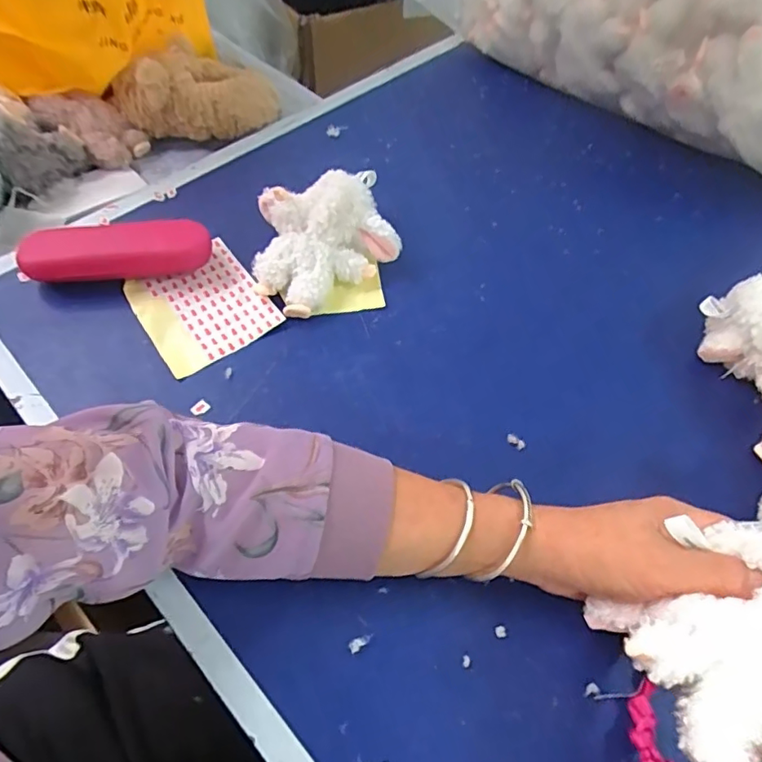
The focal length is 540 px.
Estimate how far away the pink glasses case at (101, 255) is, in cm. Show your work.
Endpoints: (15, 259), (211, 245)
Actual size ~ 16.7 cm
Apparent size = sqrt((211 - 15)**2 + (259 - 245)**2) = 196 px
Distance from the camera = focal length * actual size / apparent size = 540 * 16.7 / 196 = 46.0 cm
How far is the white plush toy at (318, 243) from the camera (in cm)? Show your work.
Endpoints: (253, 258), (398, 257)
Actual size ~ 12.8 cm
Apparent size = sqrt((398 - 253)**2 + (258 - 257)**2) = 145 px
Distance from the camera = focal length * actual size / apparent size = 540 * 12.8 / 145 = 47.7 cm
